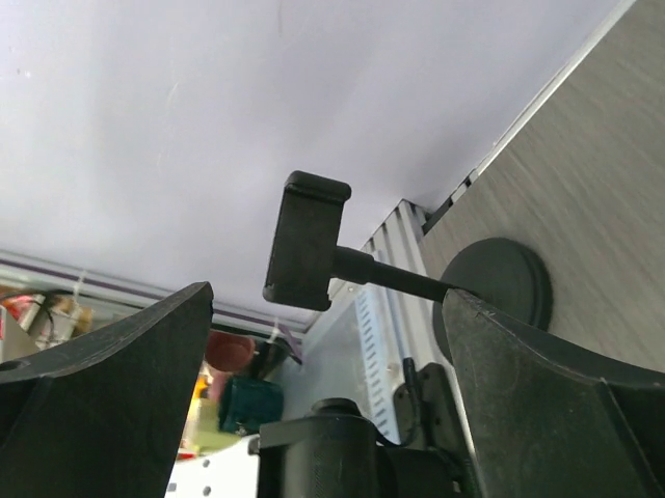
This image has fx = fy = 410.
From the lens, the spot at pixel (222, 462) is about 26 cm away.
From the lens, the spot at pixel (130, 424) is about 9 cm away.
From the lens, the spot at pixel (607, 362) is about 8 cm away.
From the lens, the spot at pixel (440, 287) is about 30 cm away.
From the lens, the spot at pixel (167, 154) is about 44 cm away.
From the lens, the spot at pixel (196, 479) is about 26 cm away.
